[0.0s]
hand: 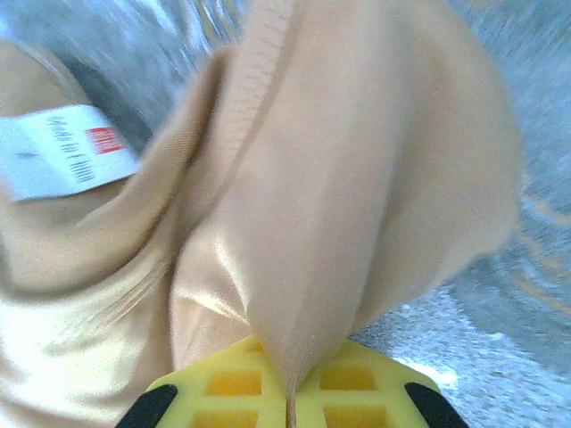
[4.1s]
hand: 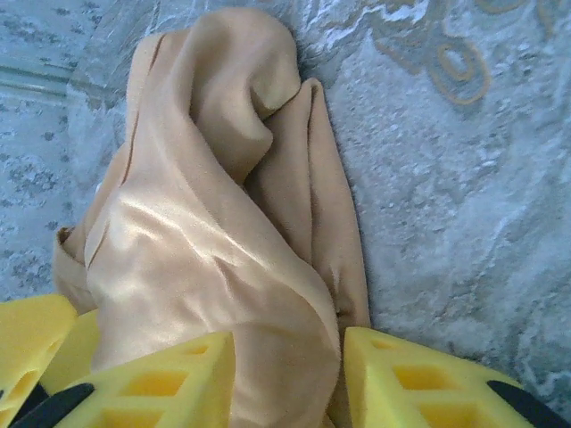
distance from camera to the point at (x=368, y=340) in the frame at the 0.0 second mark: 12.1 cm
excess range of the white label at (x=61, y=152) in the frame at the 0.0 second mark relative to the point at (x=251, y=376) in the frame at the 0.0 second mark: 4.7 cm
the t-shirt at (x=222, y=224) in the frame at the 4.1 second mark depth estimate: 9.3 cm
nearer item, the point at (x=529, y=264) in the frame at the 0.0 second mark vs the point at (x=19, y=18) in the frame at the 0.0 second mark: the point at (x=529, y=264) in the frame at the 0.0 second mark
